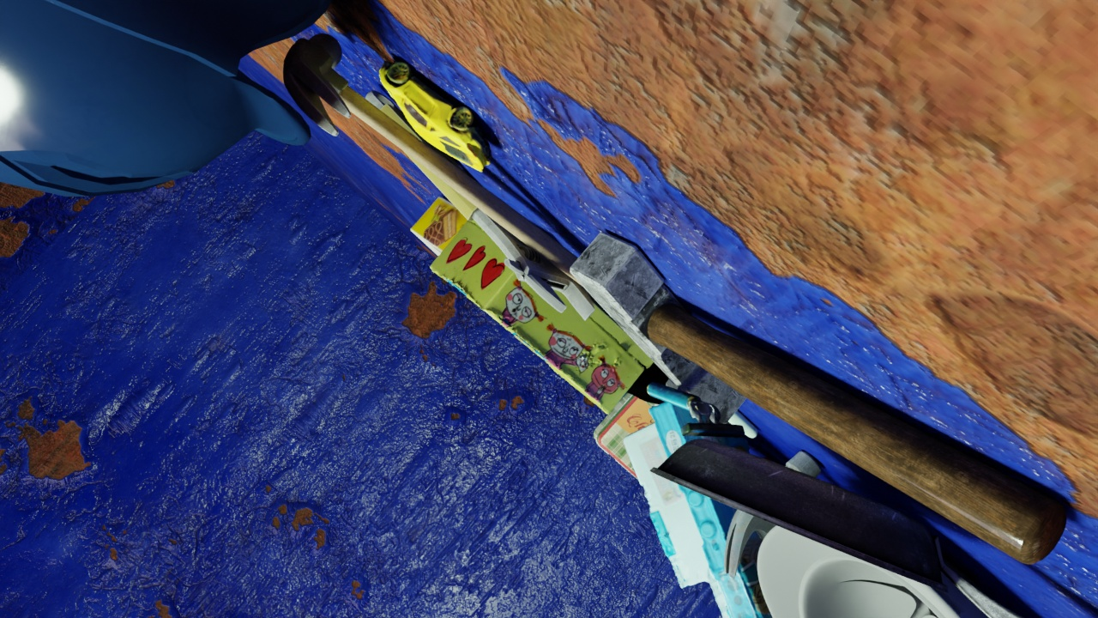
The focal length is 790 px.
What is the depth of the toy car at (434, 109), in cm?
54.5
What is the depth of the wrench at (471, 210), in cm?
65.4
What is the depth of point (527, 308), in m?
0.74
